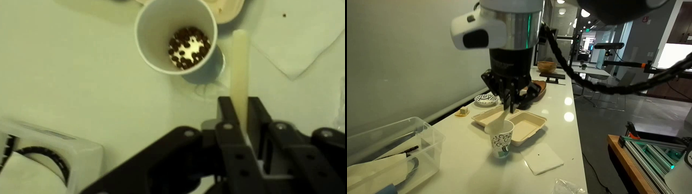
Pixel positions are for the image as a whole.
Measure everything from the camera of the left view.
i need the depth for the napkin at [301, 33]
Use m. Just the number.
0.361
Is the camera more than 0.7 metres away from point [20, 166]? Reply YES or NO.
NO.
Quick one: depth of the plastic spoon at [240, 63] in m? Just the number.
0.163
Estimate how far from the lens point [21, 91] is. Use m. Just the number.
0.458
Could you figure out which of point [84, 193] and point [18, 130] is farther away?
point [18, 130]
distance from camera to point [240, 60] in m? Just the number.
0.163
depth of point [1, 159]
Use m. Just the number.
0.468
